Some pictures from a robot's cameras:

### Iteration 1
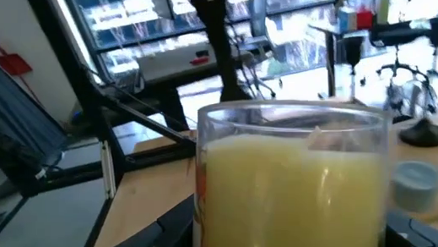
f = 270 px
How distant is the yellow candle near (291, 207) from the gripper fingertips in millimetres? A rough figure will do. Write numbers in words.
fifty-three millimetres

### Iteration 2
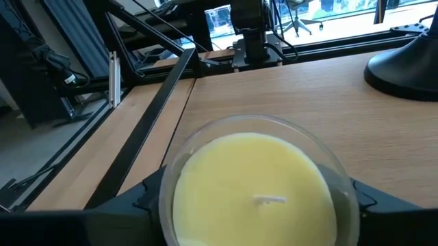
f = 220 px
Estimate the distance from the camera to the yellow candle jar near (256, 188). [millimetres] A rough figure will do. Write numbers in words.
sixty-two millimetres

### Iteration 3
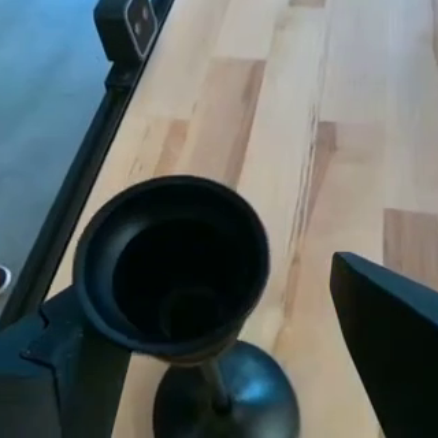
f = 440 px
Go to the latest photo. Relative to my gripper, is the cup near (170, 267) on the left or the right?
left
